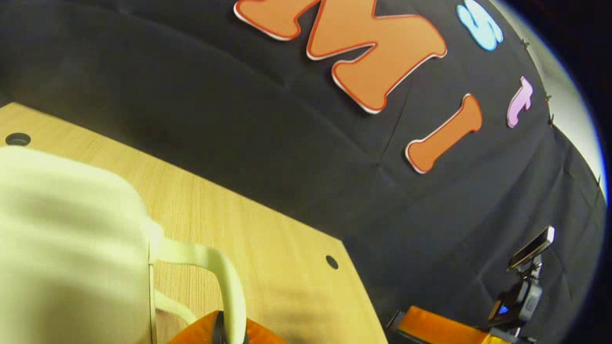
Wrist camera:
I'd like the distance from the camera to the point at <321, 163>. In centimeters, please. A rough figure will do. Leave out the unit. 62
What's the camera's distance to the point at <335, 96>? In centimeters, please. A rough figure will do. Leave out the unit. 51
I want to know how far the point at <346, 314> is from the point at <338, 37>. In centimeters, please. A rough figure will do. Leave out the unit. 71
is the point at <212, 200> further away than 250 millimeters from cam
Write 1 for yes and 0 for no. 1
